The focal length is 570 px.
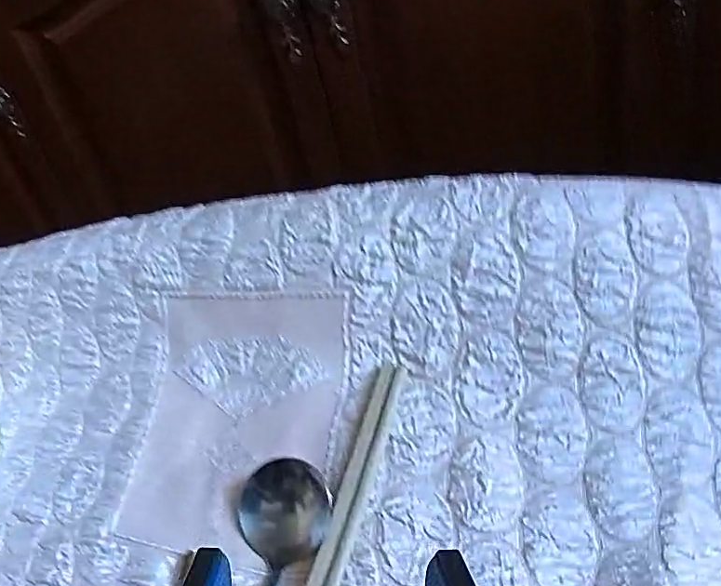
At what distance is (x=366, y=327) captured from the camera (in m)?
0.27

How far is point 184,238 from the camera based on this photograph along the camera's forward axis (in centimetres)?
29.8

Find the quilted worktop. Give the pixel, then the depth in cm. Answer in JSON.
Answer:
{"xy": [640, 339], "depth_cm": 23.5}

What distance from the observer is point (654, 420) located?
0.715 feet

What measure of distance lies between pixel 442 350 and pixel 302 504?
94 mm

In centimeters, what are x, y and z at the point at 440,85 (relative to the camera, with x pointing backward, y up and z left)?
(-64.6, 24.9, -9.5)

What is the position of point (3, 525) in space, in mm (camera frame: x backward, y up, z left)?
(-239, -113, 188)

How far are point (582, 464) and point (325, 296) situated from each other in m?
0.14

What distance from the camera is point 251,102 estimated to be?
0.68m

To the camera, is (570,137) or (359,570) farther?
(570,137)

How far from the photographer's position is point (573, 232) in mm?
256

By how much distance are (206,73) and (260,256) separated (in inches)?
18.26

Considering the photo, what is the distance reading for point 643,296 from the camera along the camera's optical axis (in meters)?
0.24

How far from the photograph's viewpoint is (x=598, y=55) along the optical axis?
593 mm

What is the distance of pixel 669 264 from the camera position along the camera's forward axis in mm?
241

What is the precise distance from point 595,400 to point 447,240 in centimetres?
9.9

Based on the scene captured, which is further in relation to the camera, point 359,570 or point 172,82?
point 172,82

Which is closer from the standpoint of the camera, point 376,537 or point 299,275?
point 376,537
